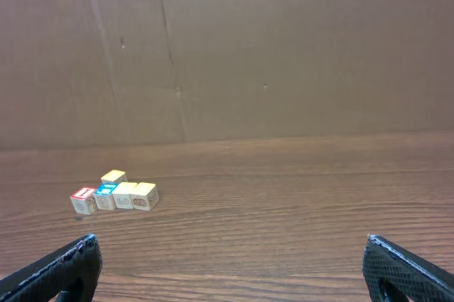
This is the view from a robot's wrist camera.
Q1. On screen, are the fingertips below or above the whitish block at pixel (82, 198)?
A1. Below.

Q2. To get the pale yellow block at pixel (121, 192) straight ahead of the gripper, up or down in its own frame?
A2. Down.

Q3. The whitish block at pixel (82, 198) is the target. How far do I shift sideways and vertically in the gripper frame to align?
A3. 22.7 cm to the left, then 16.8 cm down.

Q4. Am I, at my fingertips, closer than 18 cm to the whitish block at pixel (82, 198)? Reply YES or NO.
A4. NO.

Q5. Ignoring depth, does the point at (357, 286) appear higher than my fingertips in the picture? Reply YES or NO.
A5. NO.

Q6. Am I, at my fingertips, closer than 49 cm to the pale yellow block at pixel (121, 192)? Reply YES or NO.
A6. YES.

